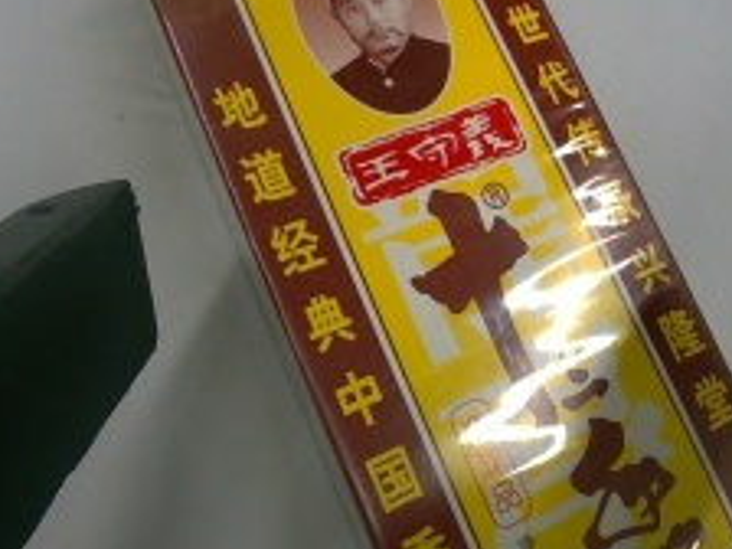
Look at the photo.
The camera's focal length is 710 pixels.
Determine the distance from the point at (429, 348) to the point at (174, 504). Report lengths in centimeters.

4.6 cm

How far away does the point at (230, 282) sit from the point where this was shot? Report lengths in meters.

0.119 m

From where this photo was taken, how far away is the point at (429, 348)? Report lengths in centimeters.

9.7 cm

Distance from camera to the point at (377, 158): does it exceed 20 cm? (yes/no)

No

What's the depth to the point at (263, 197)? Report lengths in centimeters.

9.8 cm

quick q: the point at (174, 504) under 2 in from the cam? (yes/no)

No

